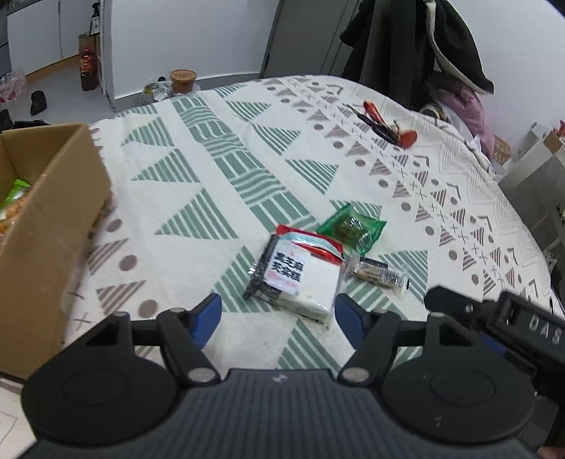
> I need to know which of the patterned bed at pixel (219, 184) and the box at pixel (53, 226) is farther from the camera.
The patterned bed.
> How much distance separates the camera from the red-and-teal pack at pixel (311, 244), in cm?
24.0 cm.
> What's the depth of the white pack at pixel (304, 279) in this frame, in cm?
20.5 cm.
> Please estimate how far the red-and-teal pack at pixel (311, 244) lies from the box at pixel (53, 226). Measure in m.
0.217 m.
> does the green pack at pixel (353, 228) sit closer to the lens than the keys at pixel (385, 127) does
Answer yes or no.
Yes.
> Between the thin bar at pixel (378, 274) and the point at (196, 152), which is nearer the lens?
The thin bar at pixel (378, 274).
